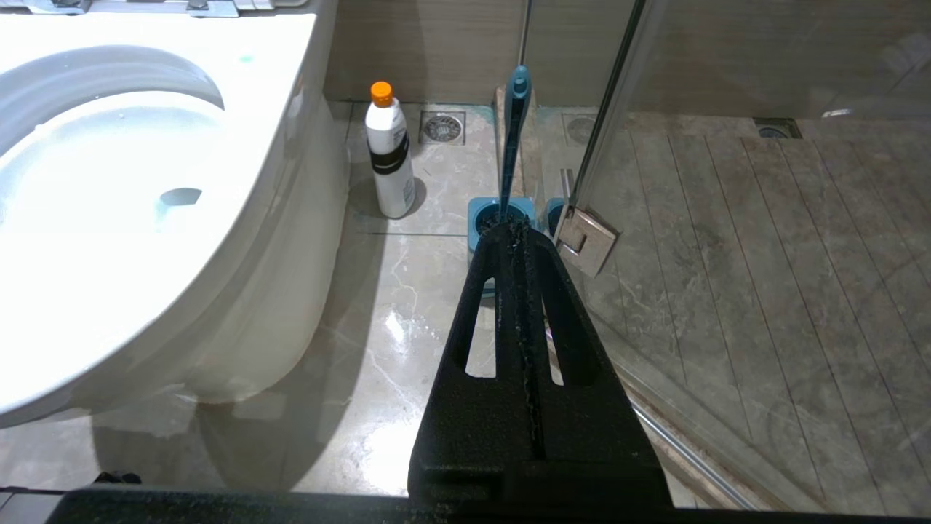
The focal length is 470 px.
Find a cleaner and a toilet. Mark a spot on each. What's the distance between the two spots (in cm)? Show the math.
Cleaner: pixel (386, 124), depth ≈ 67.2 cm
Toilet: pixel (176, 162), depth ≈ 61.4 cm
Difference in the image plane ≈ 27.2 cm
Depth difference = 67.2 - 61.4 = 5.8 cm
Total distance = sqrt(difference in the image plane^2 + depth difference^2) = sqrt(27.2^2 + 5.8^2) = 27.8 cm
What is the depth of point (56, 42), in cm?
52.7
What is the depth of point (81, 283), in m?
0.499
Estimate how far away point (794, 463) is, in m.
0.529
